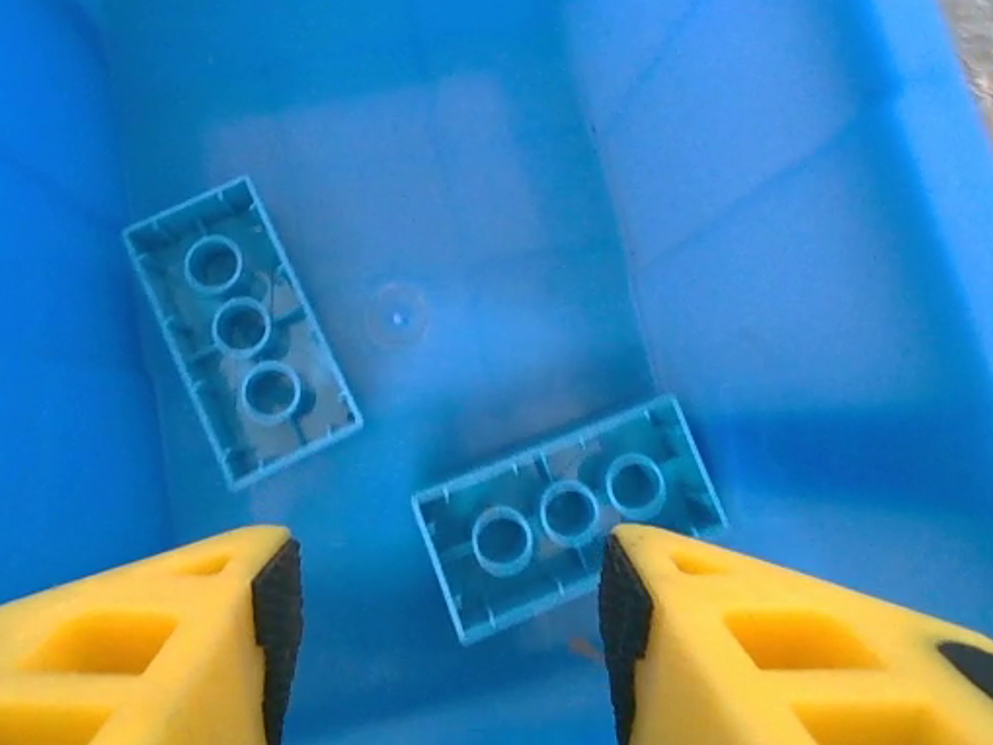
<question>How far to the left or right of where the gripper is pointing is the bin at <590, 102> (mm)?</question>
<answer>38 mm to the right</answer>
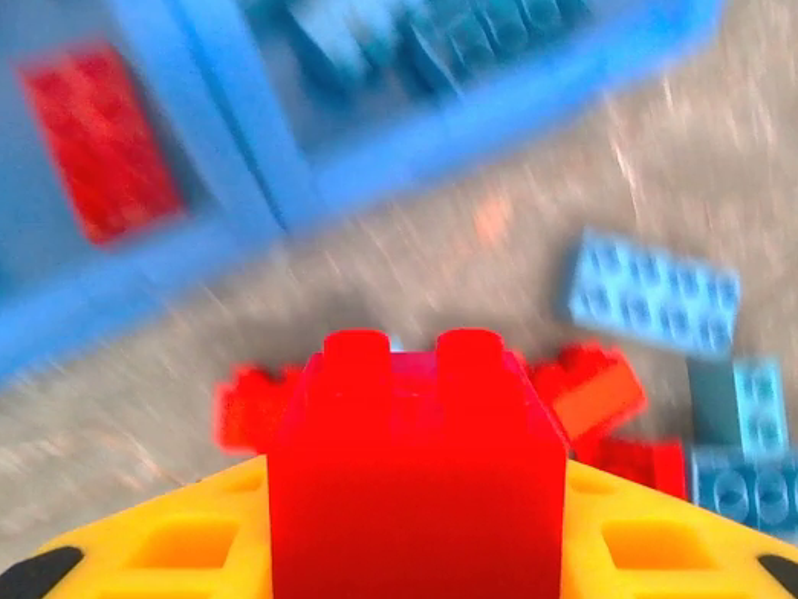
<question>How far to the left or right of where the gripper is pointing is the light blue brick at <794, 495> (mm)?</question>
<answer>140 mm to the right</answer>
